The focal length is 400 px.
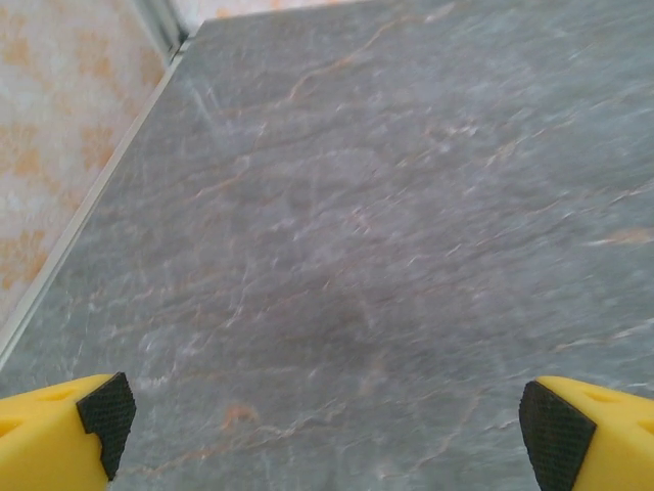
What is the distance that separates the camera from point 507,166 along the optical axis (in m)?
0.270

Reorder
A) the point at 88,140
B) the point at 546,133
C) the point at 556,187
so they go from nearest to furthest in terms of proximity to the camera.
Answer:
the point at 556,187
the point at 546,133
the point at 88,140

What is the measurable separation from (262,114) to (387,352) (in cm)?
24.1

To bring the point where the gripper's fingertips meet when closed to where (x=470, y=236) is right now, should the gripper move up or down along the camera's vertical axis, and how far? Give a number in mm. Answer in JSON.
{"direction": "up", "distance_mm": 41}

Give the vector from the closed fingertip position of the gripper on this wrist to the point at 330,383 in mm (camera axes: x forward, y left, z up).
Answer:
(121, -3, -38)

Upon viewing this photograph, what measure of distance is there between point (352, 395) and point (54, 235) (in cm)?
33.0

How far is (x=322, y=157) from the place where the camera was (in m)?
0.311

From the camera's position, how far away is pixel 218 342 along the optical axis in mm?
241

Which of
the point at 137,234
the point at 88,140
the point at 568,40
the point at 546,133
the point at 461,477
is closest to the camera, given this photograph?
the point at 461,477

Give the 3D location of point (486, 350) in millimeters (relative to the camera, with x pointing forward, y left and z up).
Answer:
(207, -85, -54)

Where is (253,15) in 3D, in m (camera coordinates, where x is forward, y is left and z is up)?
(0.470, 0.080, 0.271)

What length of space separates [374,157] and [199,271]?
0.151 meters

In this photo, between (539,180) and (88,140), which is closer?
(539,180)

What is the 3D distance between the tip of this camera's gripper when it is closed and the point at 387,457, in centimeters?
12.0

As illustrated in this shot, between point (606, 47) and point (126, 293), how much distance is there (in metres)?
0.409

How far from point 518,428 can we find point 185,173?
0.292 meters

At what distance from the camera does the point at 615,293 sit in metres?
0.210

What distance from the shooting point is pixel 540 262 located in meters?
0.228

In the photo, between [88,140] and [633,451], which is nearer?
[633,451]

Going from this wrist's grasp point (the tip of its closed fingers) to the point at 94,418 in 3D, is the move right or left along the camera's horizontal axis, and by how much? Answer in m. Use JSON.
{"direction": "left", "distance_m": 0.047}

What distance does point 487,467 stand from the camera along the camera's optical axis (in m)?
0.179

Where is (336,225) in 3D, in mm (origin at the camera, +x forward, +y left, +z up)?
(272, -10, 14)

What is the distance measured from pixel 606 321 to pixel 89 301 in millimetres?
317

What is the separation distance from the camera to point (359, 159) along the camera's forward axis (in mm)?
301

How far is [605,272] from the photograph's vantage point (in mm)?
217

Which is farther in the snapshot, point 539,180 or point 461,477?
point 539,180

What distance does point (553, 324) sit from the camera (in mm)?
207
